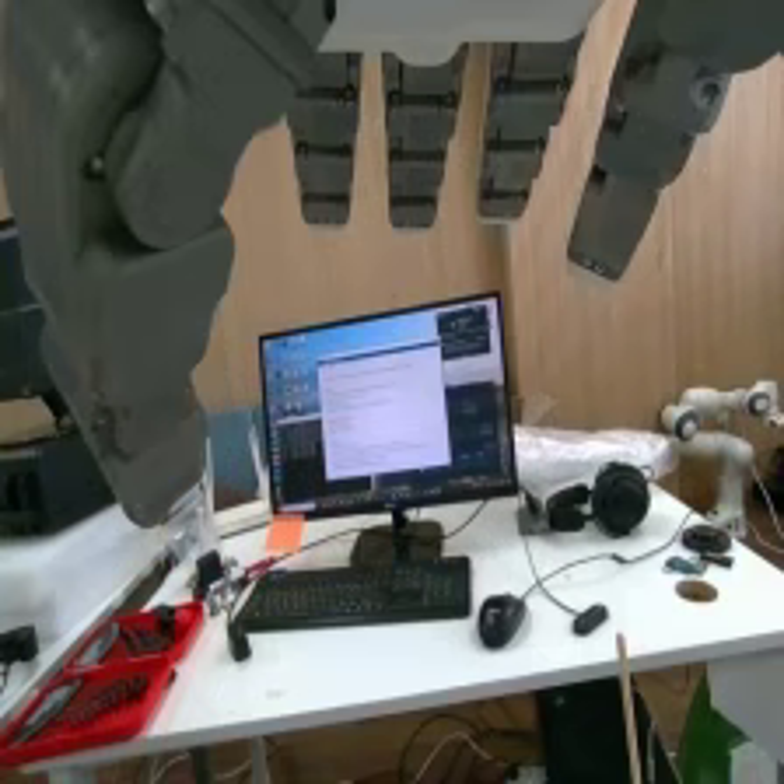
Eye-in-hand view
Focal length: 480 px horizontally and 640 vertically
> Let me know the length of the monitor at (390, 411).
52.6cm
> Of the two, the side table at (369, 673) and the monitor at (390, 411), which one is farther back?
the monitor
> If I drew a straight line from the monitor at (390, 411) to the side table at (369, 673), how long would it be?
42.7cm
